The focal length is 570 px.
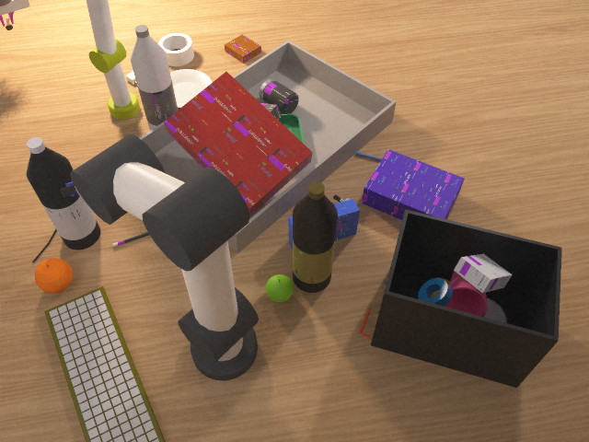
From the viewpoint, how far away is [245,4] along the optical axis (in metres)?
1.93

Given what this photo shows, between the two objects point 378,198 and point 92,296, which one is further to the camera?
point 378,198

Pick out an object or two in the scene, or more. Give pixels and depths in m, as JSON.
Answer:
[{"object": "bottle", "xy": [153, 78], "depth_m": 1.393}, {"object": "box", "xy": [410, 187], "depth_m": 1.367}]

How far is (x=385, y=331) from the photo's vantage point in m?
1.12

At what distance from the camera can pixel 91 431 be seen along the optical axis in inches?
41.86

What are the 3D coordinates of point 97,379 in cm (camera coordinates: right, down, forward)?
(-39.2, 31.5, 112.3)

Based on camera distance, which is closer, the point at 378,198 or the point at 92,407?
the point at 92,407

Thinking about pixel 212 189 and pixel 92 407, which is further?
pixel 92 407

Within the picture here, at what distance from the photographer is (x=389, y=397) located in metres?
1.12

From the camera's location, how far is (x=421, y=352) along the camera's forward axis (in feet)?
3.74

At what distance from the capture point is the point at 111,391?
3.637 ft

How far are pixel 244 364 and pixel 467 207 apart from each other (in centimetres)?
67.9

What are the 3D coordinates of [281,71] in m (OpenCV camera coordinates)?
(-0.040, -0.453, 1.714)

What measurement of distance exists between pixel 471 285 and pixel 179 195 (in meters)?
0.59

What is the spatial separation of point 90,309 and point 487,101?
3.968 ft

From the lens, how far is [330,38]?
1.82 metres

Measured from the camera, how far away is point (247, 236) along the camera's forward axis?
130.8 cm

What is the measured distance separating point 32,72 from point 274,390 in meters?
1.24
